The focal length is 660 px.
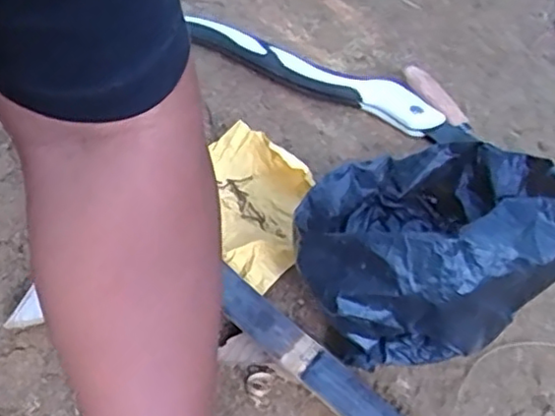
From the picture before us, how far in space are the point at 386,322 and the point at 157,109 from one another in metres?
0.25

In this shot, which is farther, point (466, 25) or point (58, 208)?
point (466, 25)

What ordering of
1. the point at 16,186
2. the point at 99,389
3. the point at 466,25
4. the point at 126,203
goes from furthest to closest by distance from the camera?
1. the point at 466,25
2. the point at 16,186
3. the point at 99,389
4. the point at 126,203

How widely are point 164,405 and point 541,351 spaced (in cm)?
33.4

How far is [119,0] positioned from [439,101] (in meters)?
0.49

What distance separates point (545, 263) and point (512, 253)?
0.03m

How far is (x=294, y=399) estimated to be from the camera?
0.48m

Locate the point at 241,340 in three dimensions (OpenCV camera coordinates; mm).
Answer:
(-27, 98, 486)

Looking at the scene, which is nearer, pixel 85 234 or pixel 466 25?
pixel 85 234

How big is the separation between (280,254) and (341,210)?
0.205 feet

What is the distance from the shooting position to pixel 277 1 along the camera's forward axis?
825 millimetres

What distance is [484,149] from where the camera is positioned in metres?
0.51

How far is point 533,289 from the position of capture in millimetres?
453

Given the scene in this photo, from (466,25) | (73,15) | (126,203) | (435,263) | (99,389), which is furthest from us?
(466,25)

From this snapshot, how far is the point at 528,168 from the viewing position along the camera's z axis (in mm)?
487

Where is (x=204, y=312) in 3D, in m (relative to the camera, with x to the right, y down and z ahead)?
(-0.034, 0.048, 0.299)

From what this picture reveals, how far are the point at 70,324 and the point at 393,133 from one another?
0.44m

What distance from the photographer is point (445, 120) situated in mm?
653

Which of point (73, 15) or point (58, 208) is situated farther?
point (58, 208)

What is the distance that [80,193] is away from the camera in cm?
28.0

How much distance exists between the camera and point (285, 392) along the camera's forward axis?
0.48 meters

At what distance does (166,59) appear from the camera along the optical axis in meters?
0.25

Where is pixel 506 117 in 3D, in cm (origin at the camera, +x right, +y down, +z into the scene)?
(23.7, -9.4, 70.4)
